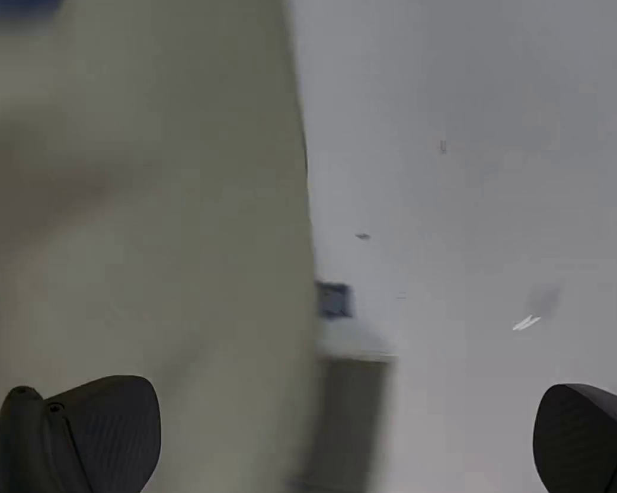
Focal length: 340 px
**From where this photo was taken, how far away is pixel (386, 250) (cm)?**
about 124.9 centimeters

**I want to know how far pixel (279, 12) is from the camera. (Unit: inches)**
about 30.4 inches

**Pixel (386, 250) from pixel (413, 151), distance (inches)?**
about 15.4 inches

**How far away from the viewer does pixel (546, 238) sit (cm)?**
about 107.1 centimeters

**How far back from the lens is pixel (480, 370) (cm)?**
about 141.6 centimeters

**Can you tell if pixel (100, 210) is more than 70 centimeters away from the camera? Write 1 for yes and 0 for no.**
0

